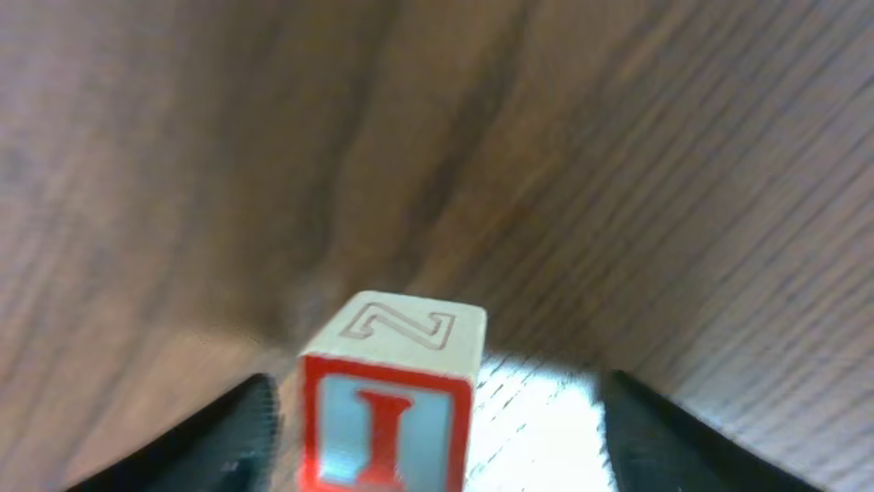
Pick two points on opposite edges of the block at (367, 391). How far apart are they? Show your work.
Real size ≈ 2.9 cm
Edge pixels: (302, 391), (473, 391)
Apparent size = 473 - 302 = 171 px
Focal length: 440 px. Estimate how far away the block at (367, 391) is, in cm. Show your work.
Depth = focal length * real size / apparent size = 440 * 2.9 / 171 = 7.5 cm
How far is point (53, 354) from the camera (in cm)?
12.3
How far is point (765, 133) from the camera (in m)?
0.080
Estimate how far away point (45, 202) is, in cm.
11.1
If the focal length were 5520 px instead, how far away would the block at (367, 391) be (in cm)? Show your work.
Depth = focal length * real size / apparent size = 5520 * 2.9 / 171 = 93.6 cm
